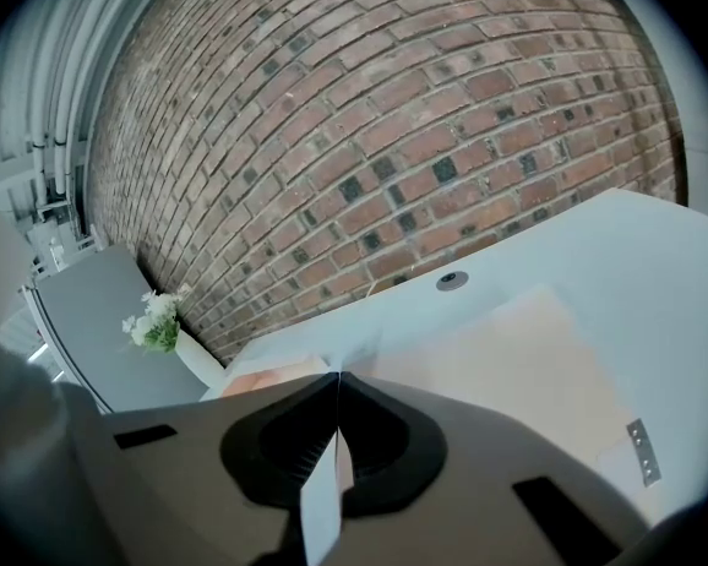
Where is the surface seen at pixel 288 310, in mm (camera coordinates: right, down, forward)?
(-205, 87, 552)

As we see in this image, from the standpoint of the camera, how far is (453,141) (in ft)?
0.925

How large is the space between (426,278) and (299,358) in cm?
28.9

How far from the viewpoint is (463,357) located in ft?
0.612

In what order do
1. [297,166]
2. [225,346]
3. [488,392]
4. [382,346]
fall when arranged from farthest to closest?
[225,346], [297,166], [382,346], [488,392]

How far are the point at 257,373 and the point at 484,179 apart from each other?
56.3 centimetres

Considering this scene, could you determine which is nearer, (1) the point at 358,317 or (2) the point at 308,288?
(1) the point at 358,317

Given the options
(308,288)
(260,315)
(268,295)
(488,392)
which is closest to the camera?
(488,392)

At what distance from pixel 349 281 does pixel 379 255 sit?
0.100 meters

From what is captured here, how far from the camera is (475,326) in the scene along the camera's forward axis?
21.4 cm

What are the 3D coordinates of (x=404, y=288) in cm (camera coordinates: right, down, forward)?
(11.0, 1.2, 39.4)

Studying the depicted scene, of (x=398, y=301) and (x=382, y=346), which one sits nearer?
(x=382, y=346)

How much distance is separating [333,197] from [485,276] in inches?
13.04

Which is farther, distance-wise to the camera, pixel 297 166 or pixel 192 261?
pixel 192 261

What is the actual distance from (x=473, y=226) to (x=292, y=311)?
1.748 feet

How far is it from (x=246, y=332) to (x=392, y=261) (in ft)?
2.049

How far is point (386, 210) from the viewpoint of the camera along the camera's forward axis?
37.0 cm

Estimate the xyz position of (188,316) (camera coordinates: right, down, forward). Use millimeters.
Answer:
(-851, 174, 736)

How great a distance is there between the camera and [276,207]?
40.7 centimetres

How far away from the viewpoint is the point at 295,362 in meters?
0.264

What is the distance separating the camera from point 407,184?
1.112 ft

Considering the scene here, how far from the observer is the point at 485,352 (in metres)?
0.174

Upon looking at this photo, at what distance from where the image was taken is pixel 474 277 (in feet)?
0.961
